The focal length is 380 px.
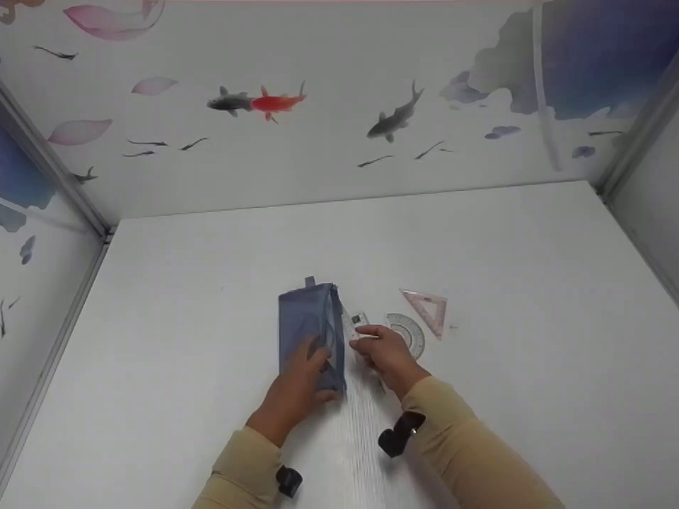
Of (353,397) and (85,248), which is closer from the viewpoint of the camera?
(353,397)

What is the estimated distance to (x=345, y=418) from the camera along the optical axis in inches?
23.41

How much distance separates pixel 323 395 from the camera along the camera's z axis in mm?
553

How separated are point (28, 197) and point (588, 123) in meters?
1.127

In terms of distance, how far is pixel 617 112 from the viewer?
78.8 centimetres

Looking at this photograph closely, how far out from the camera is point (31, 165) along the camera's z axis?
0.705 meters

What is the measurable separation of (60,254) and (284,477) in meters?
0.693

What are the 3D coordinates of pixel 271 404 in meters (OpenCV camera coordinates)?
(-0.093, 0.205, 0.506)

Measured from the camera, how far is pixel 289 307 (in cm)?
71.5

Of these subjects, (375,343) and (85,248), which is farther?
(85,248)

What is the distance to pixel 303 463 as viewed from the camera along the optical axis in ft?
1.826

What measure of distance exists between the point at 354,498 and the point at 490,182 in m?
0.681

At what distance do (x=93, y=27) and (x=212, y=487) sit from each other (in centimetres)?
70.5

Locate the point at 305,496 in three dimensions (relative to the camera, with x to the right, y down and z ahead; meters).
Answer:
(-0.049, 0.341, 0.530)

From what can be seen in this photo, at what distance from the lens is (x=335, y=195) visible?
85.6 cm

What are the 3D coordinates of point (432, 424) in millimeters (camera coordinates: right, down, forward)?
(110, 202, 462)

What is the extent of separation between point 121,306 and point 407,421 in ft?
2.297

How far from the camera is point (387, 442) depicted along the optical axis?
1.655 ft

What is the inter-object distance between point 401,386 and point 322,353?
0.386 feet

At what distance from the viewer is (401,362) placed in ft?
1.717
